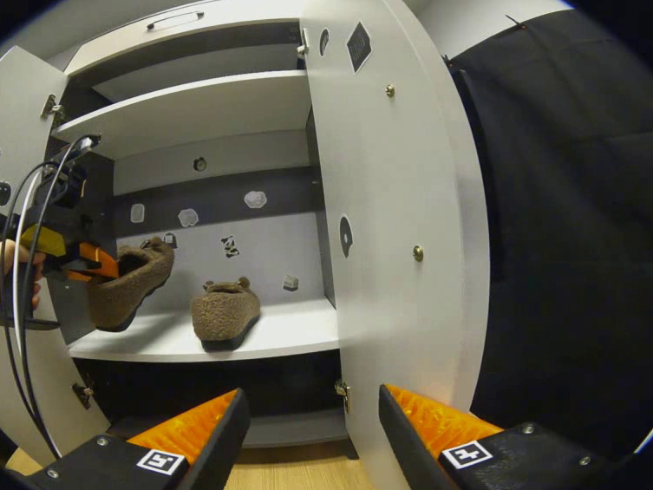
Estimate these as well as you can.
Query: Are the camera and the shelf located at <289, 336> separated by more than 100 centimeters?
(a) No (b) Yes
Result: a
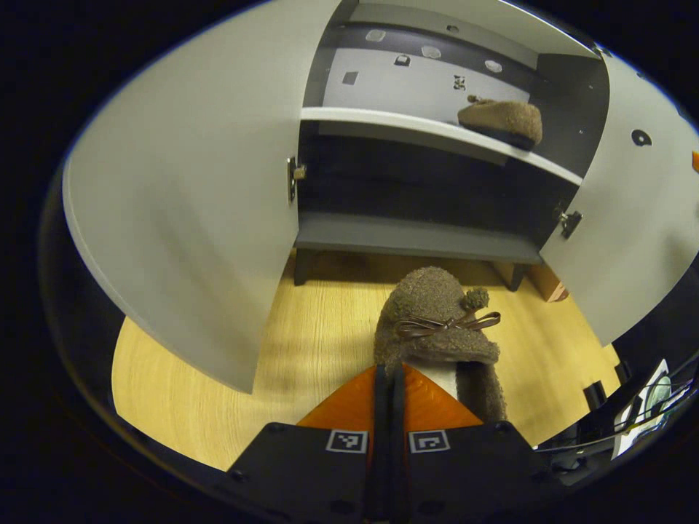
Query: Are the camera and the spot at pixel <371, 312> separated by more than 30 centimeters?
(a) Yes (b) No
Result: a
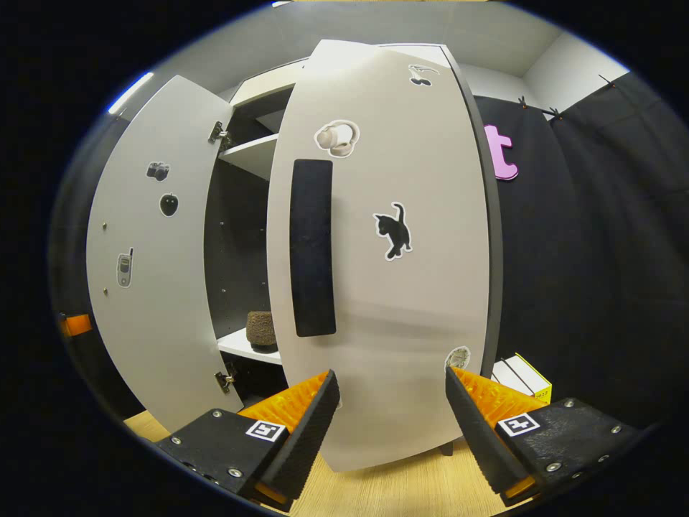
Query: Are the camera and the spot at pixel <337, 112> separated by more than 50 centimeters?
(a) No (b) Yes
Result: a
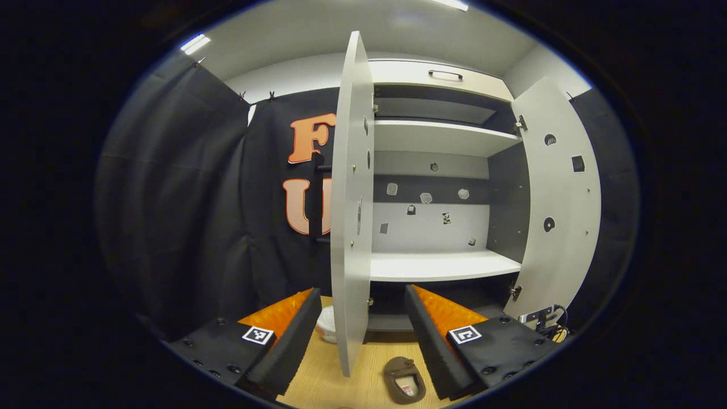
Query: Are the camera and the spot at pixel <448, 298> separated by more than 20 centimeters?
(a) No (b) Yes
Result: b
